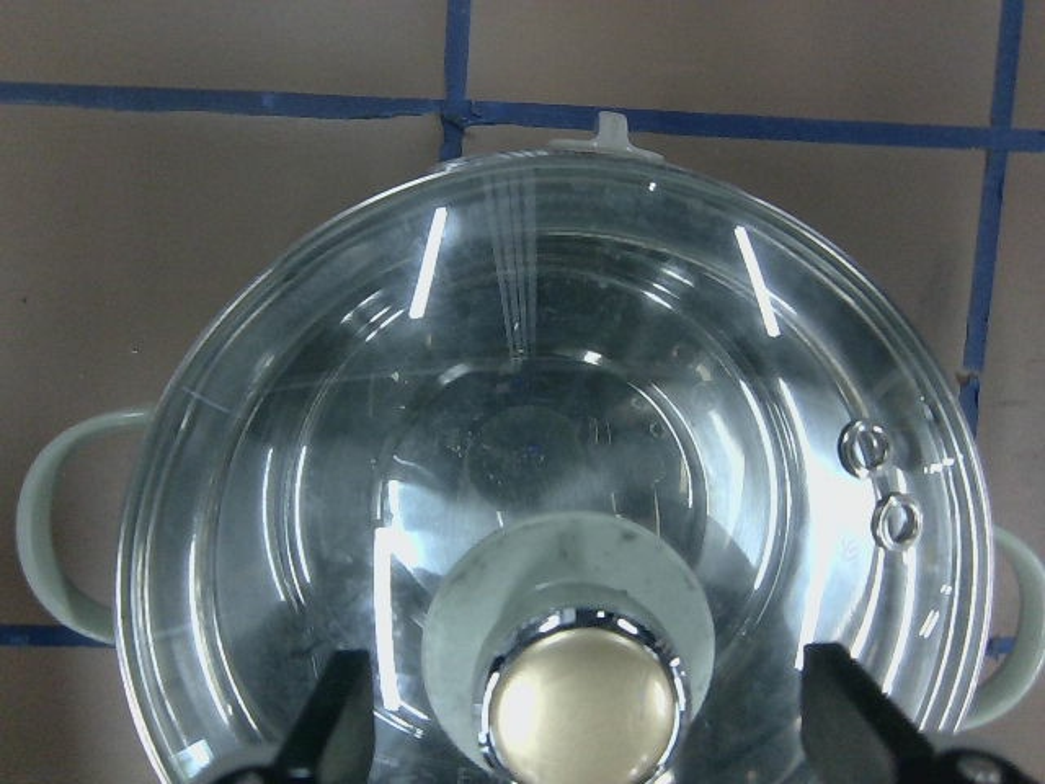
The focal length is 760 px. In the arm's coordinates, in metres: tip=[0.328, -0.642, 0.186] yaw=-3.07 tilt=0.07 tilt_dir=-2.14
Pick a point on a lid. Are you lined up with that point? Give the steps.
Lid: pixel (350, 474)
Where the gripper would land: (581, 665)
Offset right in the image ≈ -0.064 m
Offset up in the image ≈ 0.029 m
Image right, in the arm's axes = (cos(yaw), sin(yaw)) = (cos(-3.07), sin(-3.07)) = (-0.997, -0.072)
Image up, in the arm's axes = (-sin(yaw), cos(yaw)) = (0.072, -0.997)
Move = offset right · image right + offset up · image up = -0.064 · (-0.997, -0.072) + 0.029 · (0.072, -0.997) = (0.066, -0.024) m
Goal = tip + move = (0.328, -0.642) + (0.066, -0.024) = (0.394, -0.666) m
Distance to move = √(0.066² + (-0.024)²) = 0.070 m
Lined up (within 0.02 m)? 0.070 ≥ 0.02, so no
